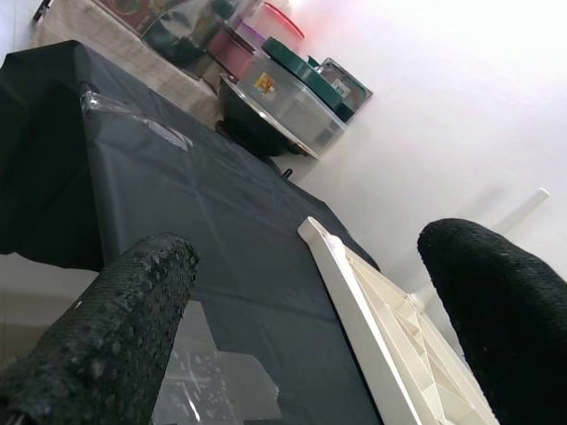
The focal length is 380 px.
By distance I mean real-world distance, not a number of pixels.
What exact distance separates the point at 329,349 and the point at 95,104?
0.444 m

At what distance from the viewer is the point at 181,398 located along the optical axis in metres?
0.243

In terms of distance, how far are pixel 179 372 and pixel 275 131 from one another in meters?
0.971

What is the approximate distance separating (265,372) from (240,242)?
0.204m

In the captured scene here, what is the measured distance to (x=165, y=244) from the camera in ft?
0.294

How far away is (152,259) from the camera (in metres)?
0.081

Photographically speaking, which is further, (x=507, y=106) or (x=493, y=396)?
(x=507, y=106)

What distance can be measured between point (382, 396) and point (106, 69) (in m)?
0.666

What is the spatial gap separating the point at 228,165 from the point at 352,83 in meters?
0.781

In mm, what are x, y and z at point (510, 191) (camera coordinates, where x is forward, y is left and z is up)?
(957, -581, 54)

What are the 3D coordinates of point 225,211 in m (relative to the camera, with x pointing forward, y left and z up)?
(0.553, 0.086, 0.002)

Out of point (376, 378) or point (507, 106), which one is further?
point (507, 106)

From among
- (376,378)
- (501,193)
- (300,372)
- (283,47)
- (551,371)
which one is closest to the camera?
(551,371)

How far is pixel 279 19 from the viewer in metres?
1.441

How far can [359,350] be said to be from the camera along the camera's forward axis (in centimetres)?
50.2

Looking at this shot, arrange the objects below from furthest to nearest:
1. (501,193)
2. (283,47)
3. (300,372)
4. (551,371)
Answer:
(283,47), (501,193), (300,372), (551,371)

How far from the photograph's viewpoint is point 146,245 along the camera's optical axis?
8.6 cm

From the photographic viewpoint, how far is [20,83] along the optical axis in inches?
25.88

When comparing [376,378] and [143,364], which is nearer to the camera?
[143,364]

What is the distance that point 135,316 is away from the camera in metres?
0.068

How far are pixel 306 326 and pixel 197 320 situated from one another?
0.177 metres

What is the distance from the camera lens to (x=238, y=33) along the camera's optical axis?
138.8 centimetres

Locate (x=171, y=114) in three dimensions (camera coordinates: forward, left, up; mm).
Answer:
(727, 218, 190)
